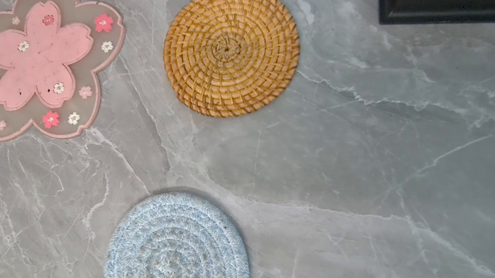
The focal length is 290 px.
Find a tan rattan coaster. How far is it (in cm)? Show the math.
Pixel: (233, 34)
Endpoints: (165, 67), (297, 34)
Size in the image = sqrt((297 - 165)^2 + (67 - 34)^2) = 136 px
True size: about 10.6 cm
Depth = focal length * true size / size in the image = 290 * 10.6 / 136 = 22.6 cm
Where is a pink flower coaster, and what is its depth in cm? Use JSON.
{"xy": [38, 49], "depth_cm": 26.3}
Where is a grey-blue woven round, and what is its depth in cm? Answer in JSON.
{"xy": [177, 262], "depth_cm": 21.0}
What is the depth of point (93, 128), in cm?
24.4
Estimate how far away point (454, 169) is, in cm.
19.9
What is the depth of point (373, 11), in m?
0.225
